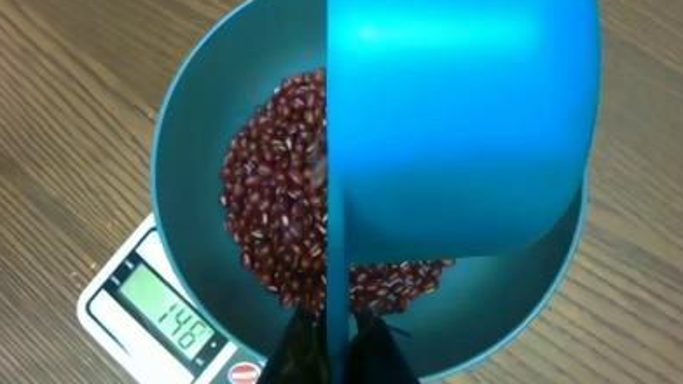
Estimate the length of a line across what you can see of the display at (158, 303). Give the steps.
Physical span ≈ 5.1 cm
Opposite edges: (130, 275), (201, 347)
Span in pixels = √((201 - 130)² + (347 - 275)²) = 101 px
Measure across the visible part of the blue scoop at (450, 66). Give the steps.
Physical span ≈ 4.3 cm
Opposite edges: (329, 66), (598, 66)
Span in pixels = 598 - 329 = 269 px
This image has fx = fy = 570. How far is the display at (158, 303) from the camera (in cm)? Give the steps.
Depth = focal length · physical span / span in pixels = 570 · 5.1 / 101 = 28.8 cm
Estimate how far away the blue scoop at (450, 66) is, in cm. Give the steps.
Depth = focal length · physical span / span in pixels = 570 · 4.3 / 269 = 9.1 cm
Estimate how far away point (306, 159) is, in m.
0.261
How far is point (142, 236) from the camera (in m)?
0.290
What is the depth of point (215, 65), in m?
0.243
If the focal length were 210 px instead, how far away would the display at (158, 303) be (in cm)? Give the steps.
Depth = focal length · physical span / span in pixels = 210 · 5.1 / 101 = 10.6 cm
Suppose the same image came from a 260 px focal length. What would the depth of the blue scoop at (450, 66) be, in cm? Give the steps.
Depth = focal length · physical span / span in pixels = 260 · 4.3 / 269 = 4.2 cm
